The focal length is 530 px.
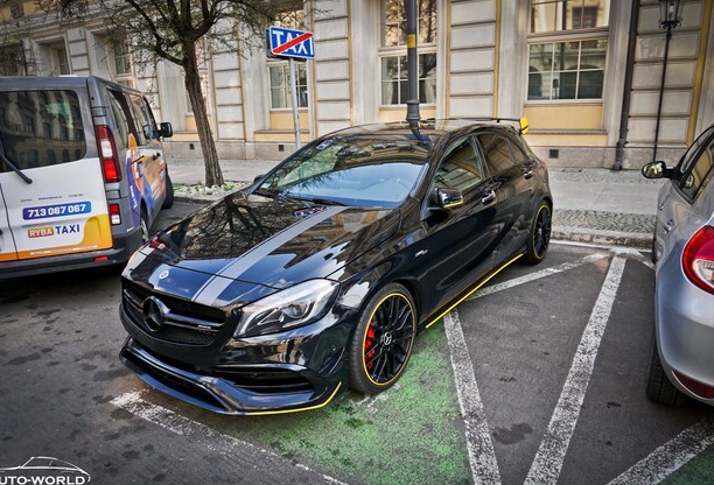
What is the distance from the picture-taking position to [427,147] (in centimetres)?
424

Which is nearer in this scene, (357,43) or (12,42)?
(357,43)

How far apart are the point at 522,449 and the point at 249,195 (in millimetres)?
2875

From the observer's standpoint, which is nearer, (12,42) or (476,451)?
(476,451)

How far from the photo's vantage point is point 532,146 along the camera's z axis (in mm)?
12139

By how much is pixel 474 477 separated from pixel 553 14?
11.7 meters

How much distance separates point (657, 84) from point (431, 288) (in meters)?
9.52

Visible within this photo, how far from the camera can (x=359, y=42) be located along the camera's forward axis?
1357cm

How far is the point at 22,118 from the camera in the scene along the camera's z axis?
15.6 feet

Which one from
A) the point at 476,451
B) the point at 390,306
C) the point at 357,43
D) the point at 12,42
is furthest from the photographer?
the point at 12,42

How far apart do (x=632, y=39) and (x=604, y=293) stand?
782cm

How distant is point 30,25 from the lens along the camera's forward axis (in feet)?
66.6

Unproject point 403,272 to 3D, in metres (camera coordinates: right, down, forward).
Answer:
(0.30, 0.19, 3.43)

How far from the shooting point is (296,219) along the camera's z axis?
3.70 metres

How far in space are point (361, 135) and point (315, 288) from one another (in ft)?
7.43

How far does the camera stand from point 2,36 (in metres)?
21.4

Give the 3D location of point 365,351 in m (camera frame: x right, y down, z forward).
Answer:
(0.05, 0.66, 3.21)

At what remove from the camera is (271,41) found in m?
7.34

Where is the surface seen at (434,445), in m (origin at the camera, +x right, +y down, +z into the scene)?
(0.43, 1.12, 2.92)

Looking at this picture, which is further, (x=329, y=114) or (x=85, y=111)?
(x=329, y=114)

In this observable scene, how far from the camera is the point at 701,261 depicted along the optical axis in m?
2.63

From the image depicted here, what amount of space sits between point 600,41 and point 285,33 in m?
7.47

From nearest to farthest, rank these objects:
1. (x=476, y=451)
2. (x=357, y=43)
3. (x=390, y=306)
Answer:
(x=476, y=451) < (x=390, y=306) < (x=357, y=43)
